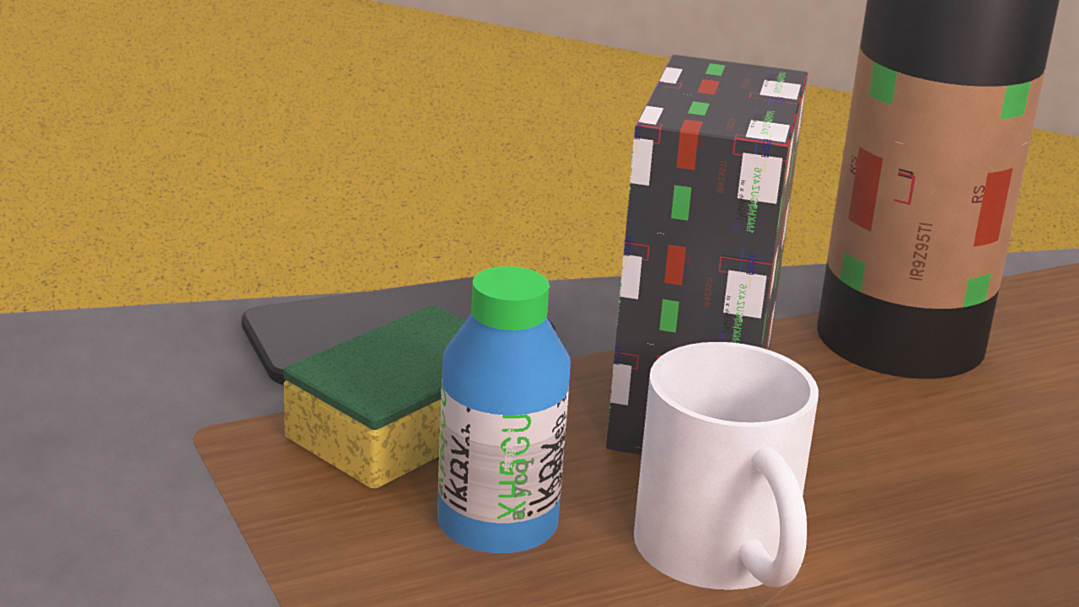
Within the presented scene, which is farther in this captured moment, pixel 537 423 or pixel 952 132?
pixel 952 132

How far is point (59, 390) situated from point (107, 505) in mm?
101

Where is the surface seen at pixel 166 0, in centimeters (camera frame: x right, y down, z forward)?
(-100.9, -82.0, 440.9)

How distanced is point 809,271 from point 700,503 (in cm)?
31.6

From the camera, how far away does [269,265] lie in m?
3.016

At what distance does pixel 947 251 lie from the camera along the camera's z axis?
787mm

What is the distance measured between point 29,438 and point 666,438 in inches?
11.39

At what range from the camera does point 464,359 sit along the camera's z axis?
639mm

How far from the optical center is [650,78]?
13.346 feet

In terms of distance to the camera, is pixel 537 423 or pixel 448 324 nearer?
pixel 537 423

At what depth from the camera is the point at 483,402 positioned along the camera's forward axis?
63.7cm

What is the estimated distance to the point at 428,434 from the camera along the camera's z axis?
71.5 centimetres

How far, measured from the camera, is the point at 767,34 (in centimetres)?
409.0

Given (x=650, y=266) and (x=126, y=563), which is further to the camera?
(x=650, y=266)

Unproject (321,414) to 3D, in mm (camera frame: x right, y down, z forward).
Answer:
(-95, 48, 709)

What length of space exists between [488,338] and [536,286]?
28 millimetres

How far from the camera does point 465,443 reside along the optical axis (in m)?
0.649
